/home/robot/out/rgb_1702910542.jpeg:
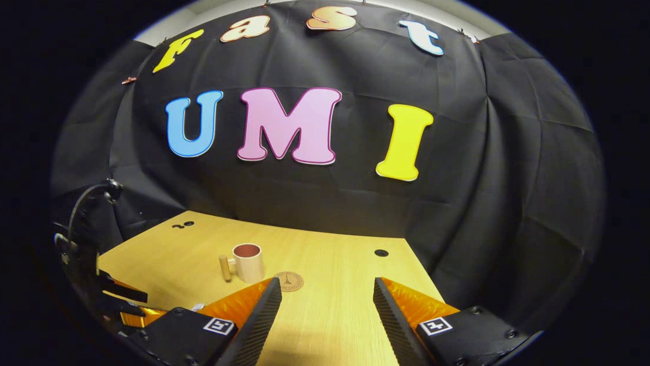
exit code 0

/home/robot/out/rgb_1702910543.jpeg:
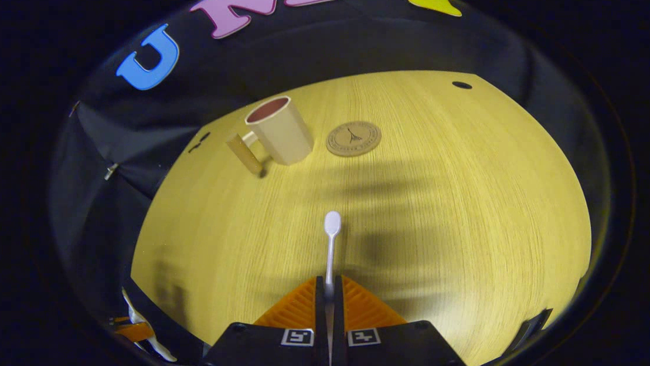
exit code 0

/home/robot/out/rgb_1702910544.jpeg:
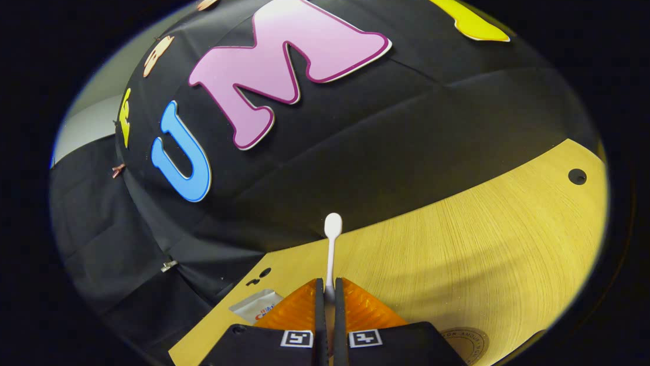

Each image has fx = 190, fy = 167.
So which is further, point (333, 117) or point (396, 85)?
point (333, 117)
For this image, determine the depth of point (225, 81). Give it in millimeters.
296
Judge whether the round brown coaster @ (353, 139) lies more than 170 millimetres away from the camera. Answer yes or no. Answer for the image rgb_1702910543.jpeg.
Yes.
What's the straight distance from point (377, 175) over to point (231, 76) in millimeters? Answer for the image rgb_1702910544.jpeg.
369
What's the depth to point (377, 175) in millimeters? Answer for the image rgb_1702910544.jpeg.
334
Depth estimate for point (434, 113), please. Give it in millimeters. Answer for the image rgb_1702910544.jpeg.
245
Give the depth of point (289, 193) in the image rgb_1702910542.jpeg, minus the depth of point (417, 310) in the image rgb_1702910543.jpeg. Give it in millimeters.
594
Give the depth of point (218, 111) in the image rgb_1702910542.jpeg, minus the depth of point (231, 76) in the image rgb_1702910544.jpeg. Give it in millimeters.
309
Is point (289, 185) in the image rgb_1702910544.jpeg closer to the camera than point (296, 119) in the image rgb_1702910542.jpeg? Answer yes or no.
Yes.
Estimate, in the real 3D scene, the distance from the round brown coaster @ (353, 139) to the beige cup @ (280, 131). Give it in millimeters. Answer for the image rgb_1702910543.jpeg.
113
